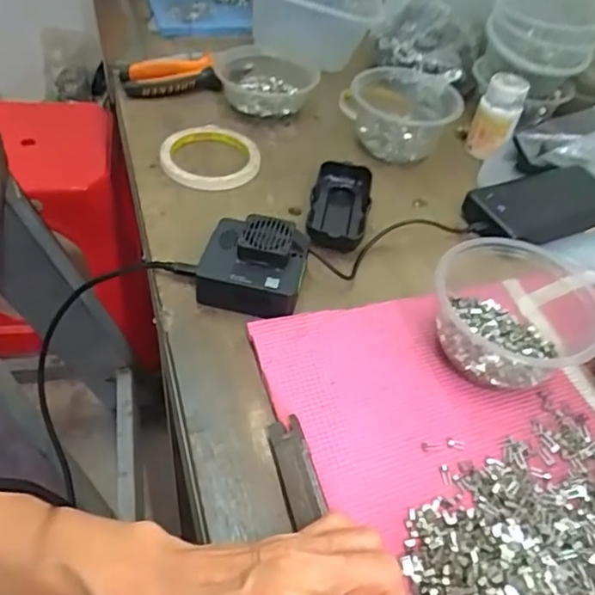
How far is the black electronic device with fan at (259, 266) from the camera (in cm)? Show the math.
Edges: (197, 265), (306, 265)
Physical size ≈ 8.6 cm
Size in pixels = 306 − 197 = 109 px
Focal length ≈ 570 px
Distance from the camera = focal length × physical size ÷ size in pixels = 570 × 8.6 ÷ 109 = 45.0 cm
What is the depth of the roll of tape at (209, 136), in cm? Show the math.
Edges: (159, 158), (260, 158)
Physical size ≈ 10.1 cm
Size in pixels = 260 − 159 = 101 px
Distance from the camera = focal length × physical size ÷ size in pixels = 570 × 10.1 ÷ 101 = 57.0 cm
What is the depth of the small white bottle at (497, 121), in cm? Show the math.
Edges: (513, 73), (480, 159)
Physical size ≈ 9.8 cm
Size in pixels = √((513 − 480)² + (159 − 73)²) = 92 px
Distance from the camera = focal length × physical size ÷ size in pixels = 570 × 9.8 ÷ 92 = 60.7 cm
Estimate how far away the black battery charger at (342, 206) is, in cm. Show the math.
Edges: (348, 163), (330, 249)
Physical size ≈ 8.1 cm
Size in pixels = √((348 − 330)² + (249 − 163)²) = 88 px
Distance from the camera = focal length × physical size ÷ size in pixels = 570 × 8.1 ÷ 88 = 52.5 cm
